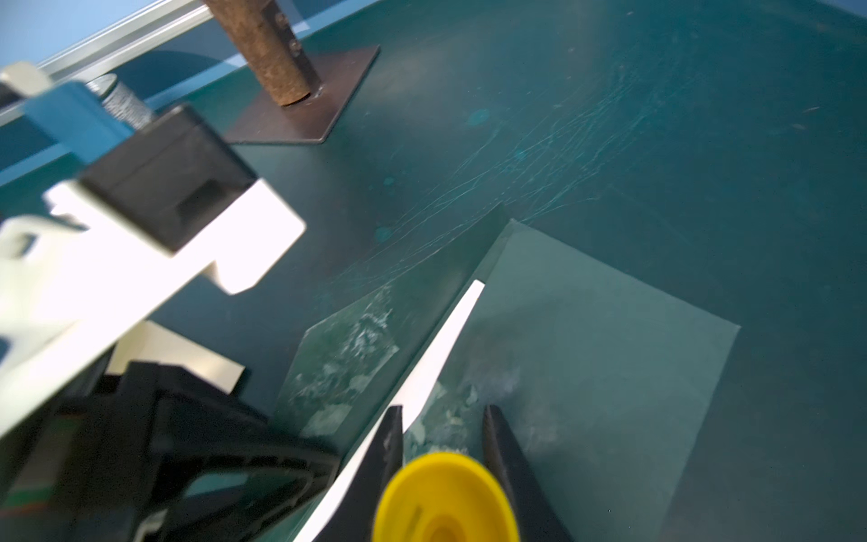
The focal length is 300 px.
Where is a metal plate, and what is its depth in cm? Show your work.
Location: (299, 123)
Edges: (252, 143), (372, 62)
Apparent size = √((372 − 252)² + (143 − 62)²) = 145 px
Real size ≈ 16.0 cm
Distance from the camera = focal length × real size ÷ apparent size = 300 × 16.0 ÷ 145 = 33.1 cm
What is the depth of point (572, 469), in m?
0.129
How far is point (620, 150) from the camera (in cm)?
20.6
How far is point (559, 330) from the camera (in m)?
0.159
